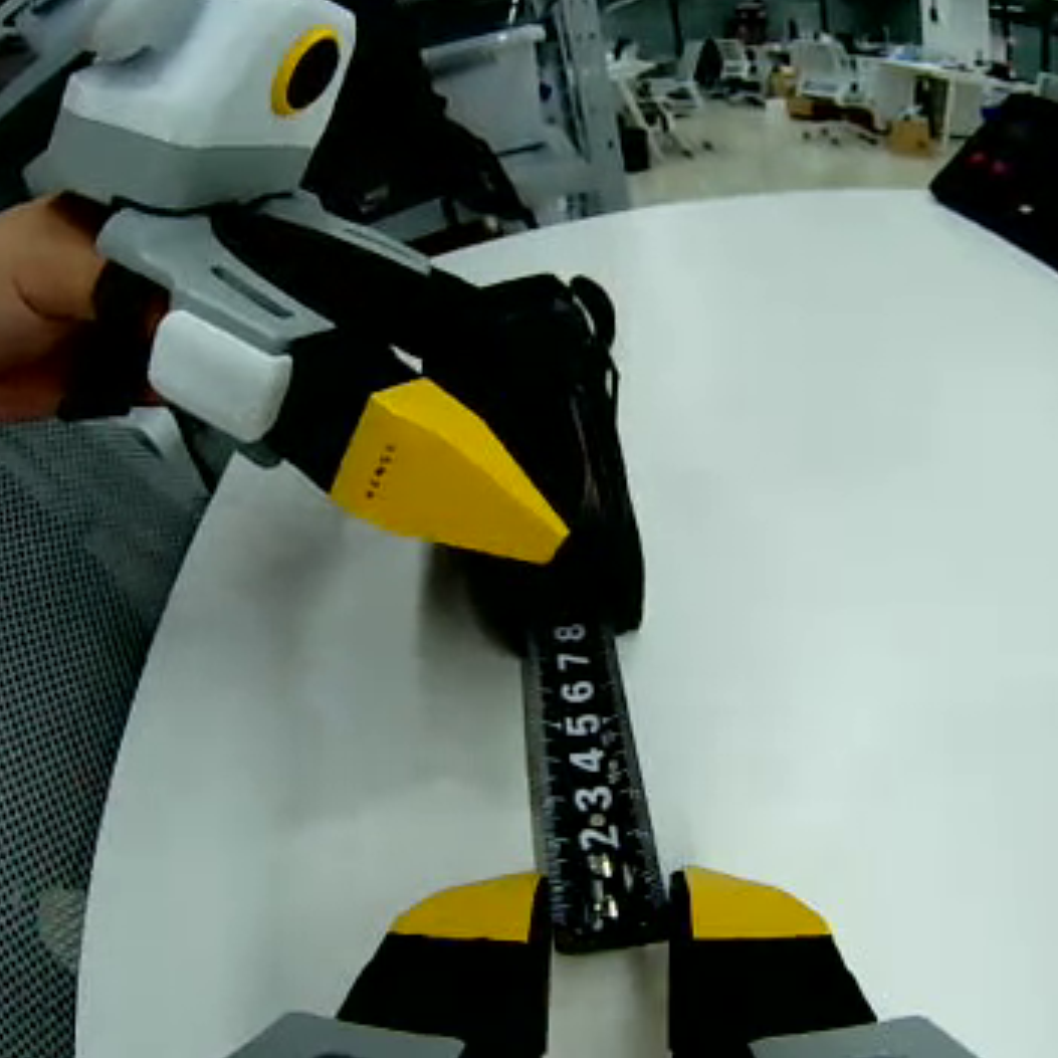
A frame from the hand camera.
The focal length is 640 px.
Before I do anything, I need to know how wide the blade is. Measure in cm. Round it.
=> 2 centimeters
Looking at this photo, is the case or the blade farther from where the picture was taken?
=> the case
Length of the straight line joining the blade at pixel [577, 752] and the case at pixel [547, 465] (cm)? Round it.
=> 7 centimeters
